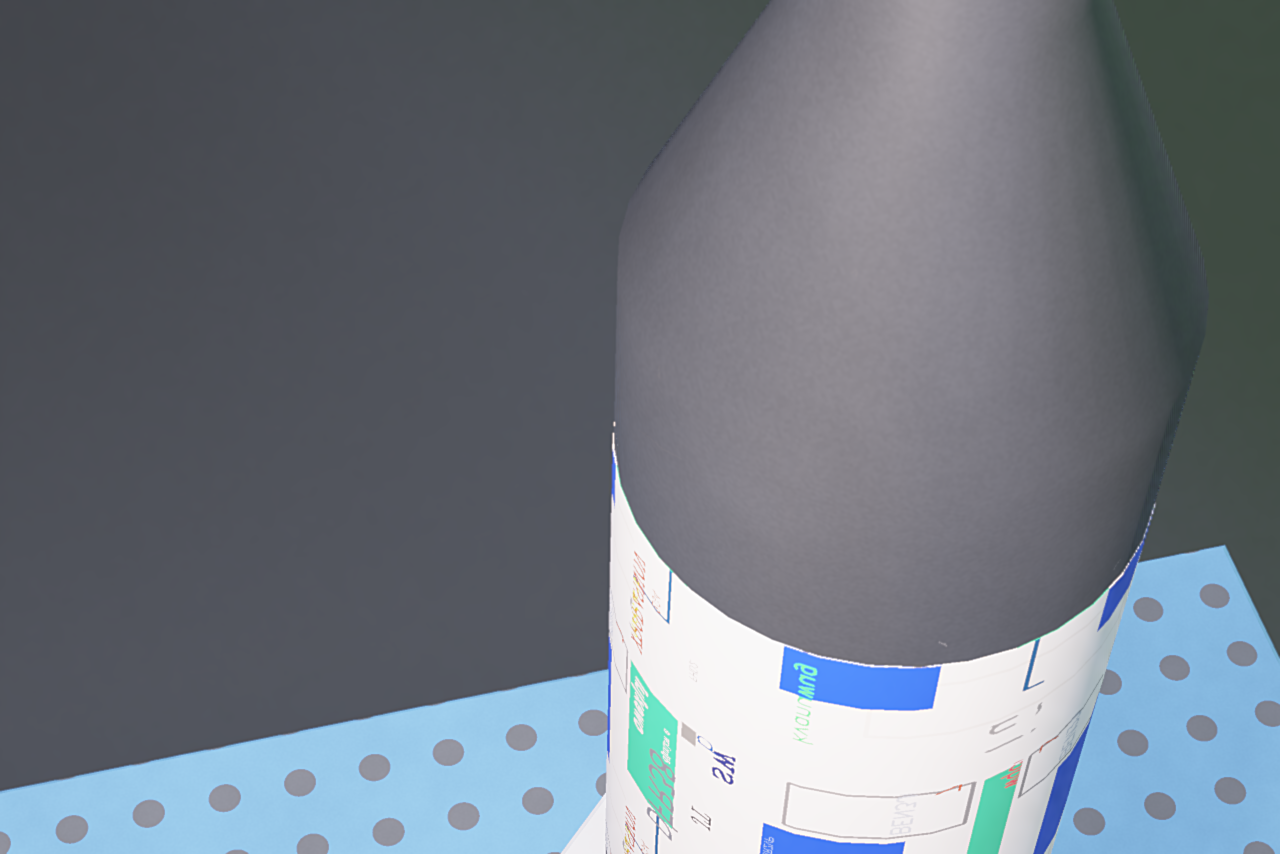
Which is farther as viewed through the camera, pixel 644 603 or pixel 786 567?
pixel 644 603

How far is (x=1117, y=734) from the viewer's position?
2.525ft

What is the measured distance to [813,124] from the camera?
0.949 ft

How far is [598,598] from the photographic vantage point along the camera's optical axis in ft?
5.505

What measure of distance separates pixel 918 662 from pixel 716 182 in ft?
0.234

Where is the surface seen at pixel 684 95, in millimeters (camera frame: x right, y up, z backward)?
(34, 256, -1973)

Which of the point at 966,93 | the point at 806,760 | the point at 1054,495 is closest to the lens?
the point at 966,93

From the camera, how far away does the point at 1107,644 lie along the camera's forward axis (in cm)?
36.2

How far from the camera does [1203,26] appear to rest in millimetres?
2034

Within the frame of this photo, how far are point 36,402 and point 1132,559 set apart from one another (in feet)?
4.941

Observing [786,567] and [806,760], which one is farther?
[806,760]

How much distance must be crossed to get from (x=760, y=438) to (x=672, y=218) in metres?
0.030

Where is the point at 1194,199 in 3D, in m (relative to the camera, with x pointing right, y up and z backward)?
(0.416, 0.171, -1.915)

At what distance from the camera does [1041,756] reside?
0.367 m

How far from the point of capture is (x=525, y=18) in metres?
2.023

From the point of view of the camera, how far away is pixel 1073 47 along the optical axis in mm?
283

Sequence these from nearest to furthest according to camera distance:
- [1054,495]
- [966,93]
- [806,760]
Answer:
[966,93] < [1054,495] < [806,760]

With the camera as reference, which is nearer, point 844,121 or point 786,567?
point 844,121

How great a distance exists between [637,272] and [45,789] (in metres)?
0.481

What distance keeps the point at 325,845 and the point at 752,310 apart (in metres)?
0.471

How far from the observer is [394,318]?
5.988ft

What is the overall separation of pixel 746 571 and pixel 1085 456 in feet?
0.154

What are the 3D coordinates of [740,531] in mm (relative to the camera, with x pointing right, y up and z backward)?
(13, -13, -321)
